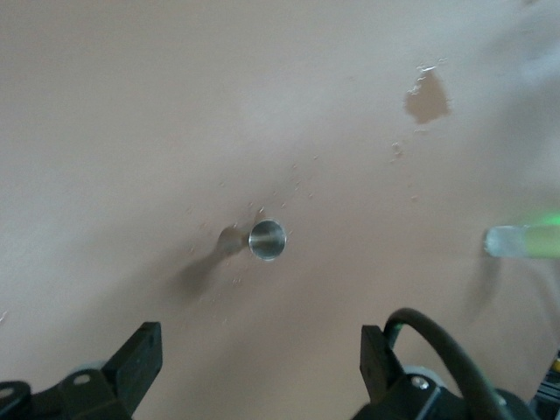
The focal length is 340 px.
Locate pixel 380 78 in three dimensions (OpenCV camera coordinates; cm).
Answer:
(19.1, -26.6, 66.2)

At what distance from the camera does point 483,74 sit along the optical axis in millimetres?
833

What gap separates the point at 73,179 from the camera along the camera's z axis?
0.407 m

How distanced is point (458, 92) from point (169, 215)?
0.707 metres

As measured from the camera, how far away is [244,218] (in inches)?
20.04

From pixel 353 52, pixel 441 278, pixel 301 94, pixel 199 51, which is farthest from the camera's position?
pixel 441 278

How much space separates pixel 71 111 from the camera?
0.411 m

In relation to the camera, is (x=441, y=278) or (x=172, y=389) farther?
(x=441, y=278)

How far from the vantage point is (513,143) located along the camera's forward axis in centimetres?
87.7

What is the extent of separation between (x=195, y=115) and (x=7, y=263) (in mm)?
288

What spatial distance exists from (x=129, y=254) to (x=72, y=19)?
0.300m

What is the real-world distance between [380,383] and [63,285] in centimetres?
40.3

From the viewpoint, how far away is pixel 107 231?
1.382 feet

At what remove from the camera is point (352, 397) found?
1.907 ft

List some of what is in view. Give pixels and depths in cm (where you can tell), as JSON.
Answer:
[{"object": "bottle", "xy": [522, 241], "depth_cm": 71.6}, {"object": "jigger", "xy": [266, 239]}]

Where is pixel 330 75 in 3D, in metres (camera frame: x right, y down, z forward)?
(0.085, -0.247, 0.604)

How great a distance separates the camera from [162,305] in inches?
17.58

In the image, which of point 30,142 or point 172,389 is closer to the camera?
point 30,142
